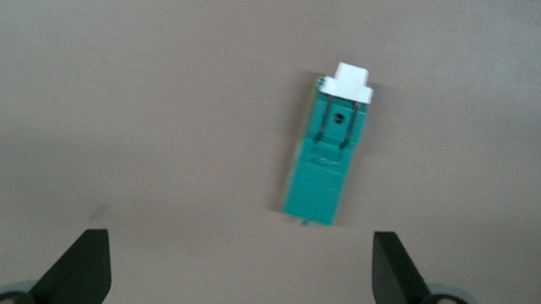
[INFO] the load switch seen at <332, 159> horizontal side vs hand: right
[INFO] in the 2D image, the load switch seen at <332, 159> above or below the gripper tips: above
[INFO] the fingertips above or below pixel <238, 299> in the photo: above
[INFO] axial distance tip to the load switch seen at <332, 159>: 20cm
